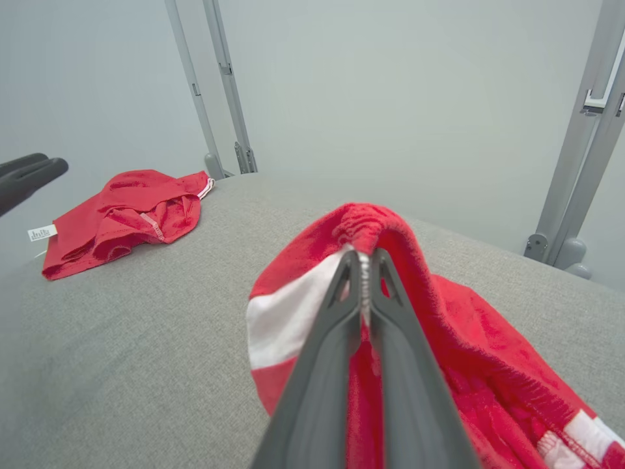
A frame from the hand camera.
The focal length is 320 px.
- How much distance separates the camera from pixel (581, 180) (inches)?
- 19.5 in.
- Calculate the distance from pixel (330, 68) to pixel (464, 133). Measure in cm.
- 37.0 cm.
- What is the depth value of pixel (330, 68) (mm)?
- 773 mm.
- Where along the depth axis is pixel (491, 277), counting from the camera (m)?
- 0.321 m.
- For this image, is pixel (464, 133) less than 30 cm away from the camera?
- No.
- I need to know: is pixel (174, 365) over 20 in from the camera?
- No.
